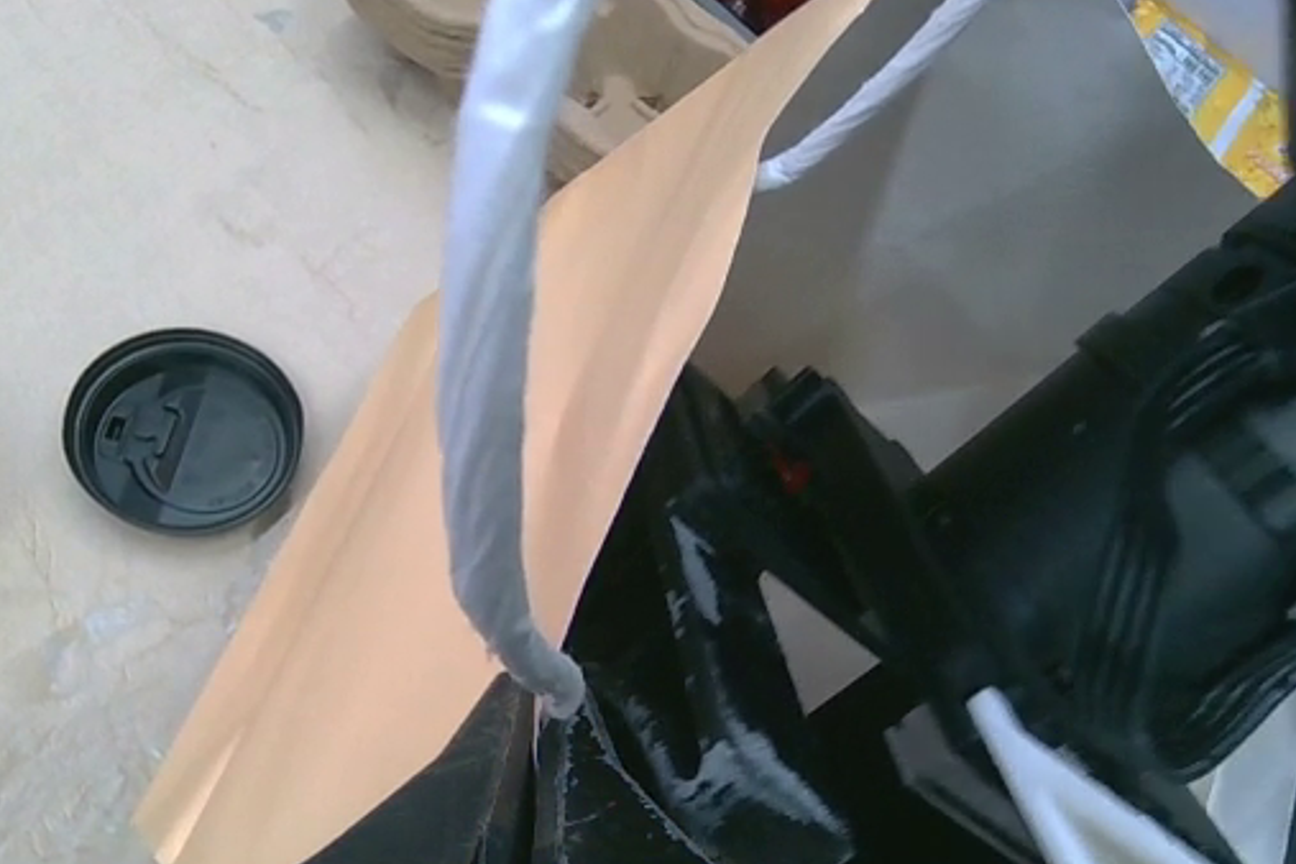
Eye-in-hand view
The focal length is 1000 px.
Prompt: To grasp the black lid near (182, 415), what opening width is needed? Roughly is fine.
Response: 4 inches

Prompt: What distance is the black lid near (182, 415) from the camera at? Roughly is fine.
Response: 16 inches

